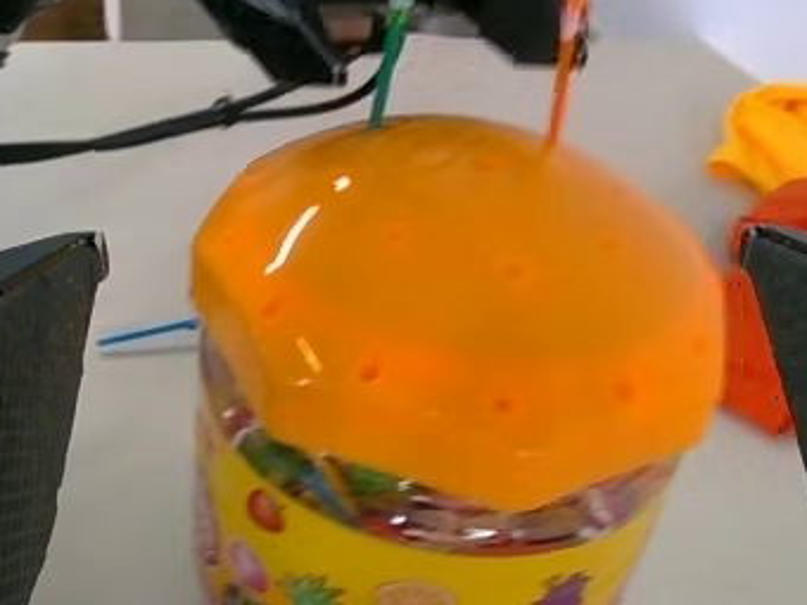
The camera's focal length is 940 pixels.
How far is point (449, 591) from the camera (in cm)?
22.5
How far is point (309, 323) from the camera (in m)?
0.21
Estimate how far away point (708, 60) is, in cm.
91.6
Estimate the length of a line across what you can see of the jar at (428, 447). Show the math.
Physical size ≈ 12.6 cm
Edges: (198, 447), (689, 447)
Size in pixels = 689 − 198 = 491 px
